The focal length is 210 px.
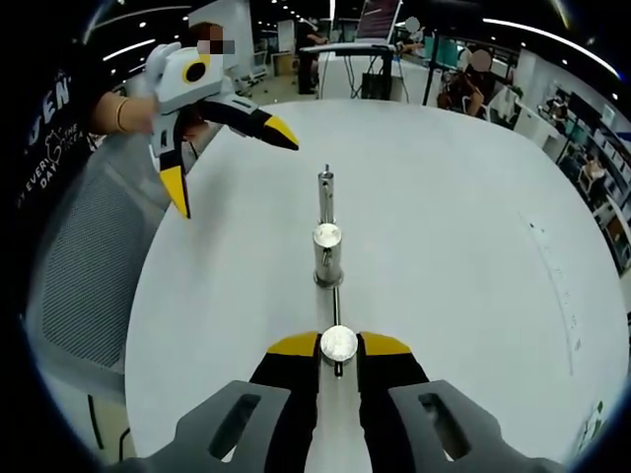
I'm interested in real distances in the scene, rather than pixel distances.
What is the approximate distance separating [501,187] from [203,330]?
1.566 ft

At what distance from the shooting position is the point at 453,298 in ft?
0.558

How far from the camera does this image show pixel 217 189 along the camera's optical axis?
0.870 ft

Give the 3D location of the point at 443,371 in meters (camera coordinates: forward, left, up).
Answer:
(0.131, -0.097, -0.112)

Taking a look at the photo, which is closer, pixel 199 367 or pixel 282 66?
pixel 199 367

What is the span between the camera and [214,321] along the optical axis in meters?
0.161

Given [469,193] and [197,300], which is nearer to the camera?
[197,300]

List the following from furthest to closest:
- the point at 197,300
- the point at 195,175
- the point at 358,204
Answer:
the point at 195,175 → the point at 358,204 → the point at 197,300

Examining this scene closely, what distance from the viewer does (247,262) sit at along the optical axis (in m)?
0.197

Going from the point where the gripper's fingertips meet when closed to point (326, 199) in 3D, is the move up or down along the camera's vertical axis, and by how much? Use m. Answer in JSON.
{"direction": "up", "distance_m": 0.099}

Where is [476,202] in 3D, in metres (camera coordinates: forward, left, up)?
(0.246, -0.215, 0.055)

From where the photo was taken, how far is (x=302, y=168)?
28.3 cm

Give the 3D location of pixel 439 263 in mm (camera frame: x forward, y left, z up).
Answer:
(192, -113, -24)

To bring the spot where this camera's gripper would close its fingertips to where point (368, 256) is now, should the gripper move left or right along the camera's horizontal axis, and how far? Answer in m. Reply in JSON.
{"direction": "right", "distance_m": 0.034}

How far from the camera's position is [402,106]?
462 millimetres

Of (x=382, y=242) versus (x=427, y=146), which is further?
(x=427, y=146)

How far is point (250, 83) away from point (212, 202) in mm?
4275

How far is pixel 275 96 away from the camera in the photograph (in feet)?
9.234

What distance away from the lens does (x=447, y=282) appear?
0.180 metres

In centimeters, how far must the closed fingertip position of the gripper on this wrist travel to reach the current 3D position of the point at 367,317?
4.9

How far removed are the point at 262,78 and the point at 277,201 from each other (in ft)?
15.181

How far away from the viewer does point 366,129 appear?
360 mm

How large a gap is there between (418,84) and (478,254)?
6.592ft

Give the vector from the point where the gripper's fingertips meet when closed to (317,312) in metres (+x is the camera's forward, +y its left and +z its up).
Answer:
(0.043, 0.013, 0.000)

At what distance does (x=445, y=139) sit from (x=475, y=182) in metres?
0.145

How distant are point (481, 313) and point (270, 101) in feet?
11.532

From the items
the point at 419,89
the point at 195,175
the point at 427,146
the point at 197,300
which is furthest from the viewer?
the point at 419,89
